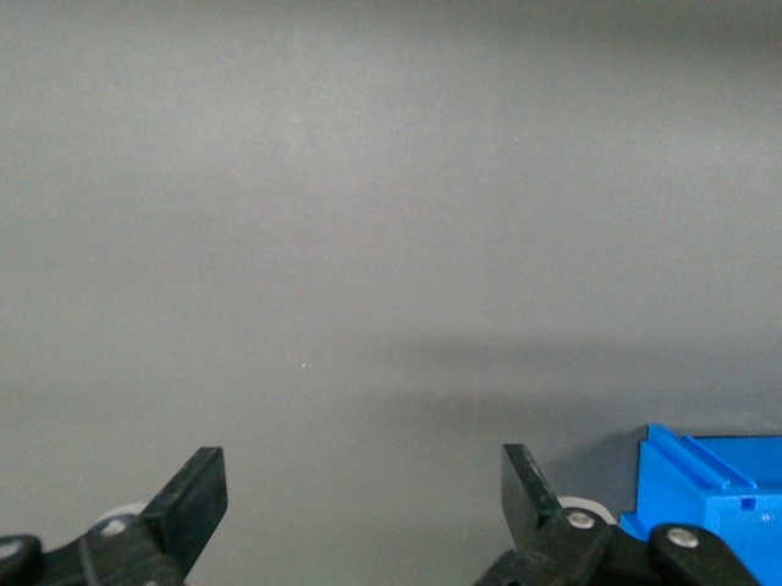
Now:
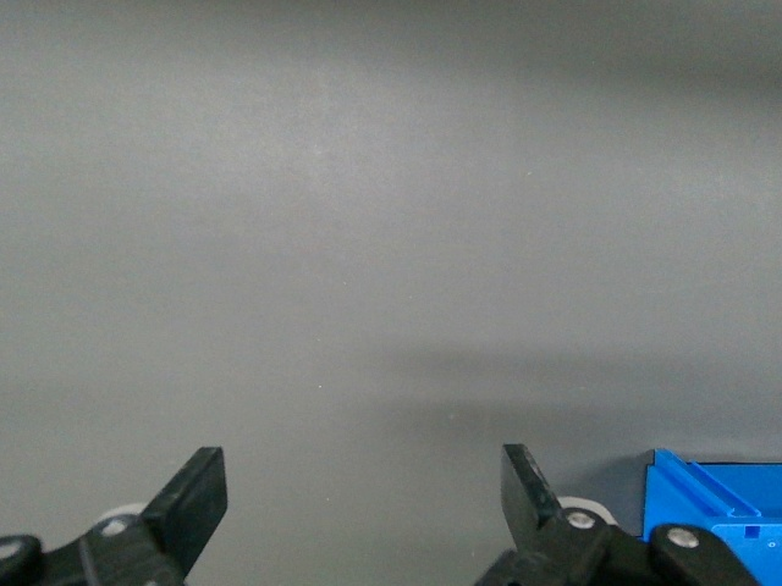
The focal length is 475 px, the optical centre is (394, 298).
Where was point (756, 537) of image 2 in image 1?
[752, 510]
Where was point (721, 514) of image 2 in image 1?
[716, 487]
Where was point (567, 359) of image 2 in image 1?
[558, 333]
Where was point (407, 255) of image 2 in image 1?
[391, 227]
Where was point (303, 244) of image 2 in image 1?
[282, 217]
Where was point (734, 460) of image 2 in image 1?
[729, 434]
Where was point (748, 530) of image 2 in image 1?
[744, 502]
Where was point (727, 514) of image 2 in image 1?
[722, 486]
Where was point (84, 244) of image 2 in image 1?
[50, 221]
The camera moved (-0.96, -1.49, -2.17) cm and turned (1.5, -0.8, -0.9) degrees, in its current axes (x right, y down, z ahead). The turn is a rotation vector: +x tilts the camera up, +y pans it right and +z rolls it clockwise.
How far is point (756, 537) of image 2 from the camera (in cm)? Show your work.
Same point in image 1: (752, 510)
Lens distortion: small
With the camera's turn undone = (752, 510) rotated by (-1.5, 0.8, 0.9) degrees = (763, 533)
Parallax in x = 763 - 756 = 7 px, too small to triangulate
Estimated depth ~ 43.1 cm
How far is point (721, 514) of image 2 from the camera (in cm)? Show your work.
Same point in image 1: (716, 487)
Lens distortion: small
With the camera's turn undone = (716, 487) rotated by (-1.5, 0.8, 0.9) degrees = (726, 509)
Parallax in x = 726 - 721 = 5 px, too small to triangulate
Estimated depth ~ 44.2 cm
